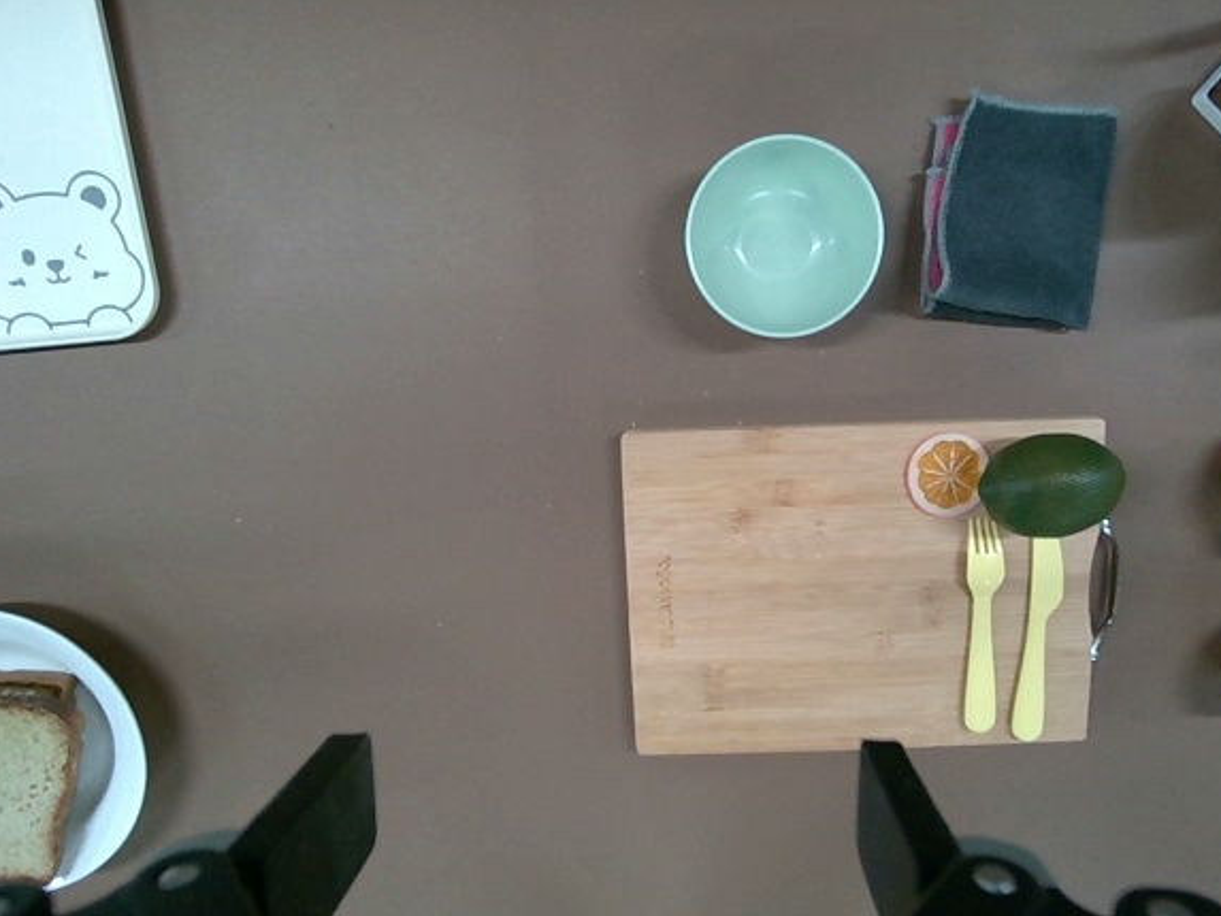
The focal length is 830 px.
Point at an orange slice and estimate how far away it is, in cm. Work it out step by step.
Position in the image: (945, 467)
Opposite edges: (937, 515), (953, 433)
Size in the image = √((953 - 937)² + (515 - 433)²) = 84 px
Actual size ≈ 5.7 cm
Depth = focal length × actual size / size in the image = 830 × 5.7 / 84 = 56.3 cm
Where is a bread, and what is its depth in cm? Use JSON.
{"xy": [37, 721], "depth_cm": 56.6}
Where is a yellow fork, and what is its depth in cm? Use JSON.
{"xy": [983, 535], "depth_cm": 56.4}
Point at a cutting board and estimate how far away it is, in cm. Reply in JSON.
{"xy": [798, 599], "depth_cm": 58.1}
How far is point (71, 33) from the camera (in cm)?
53.2
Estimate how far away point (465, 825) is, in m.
0.628
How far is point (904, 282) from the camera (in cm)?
55.7
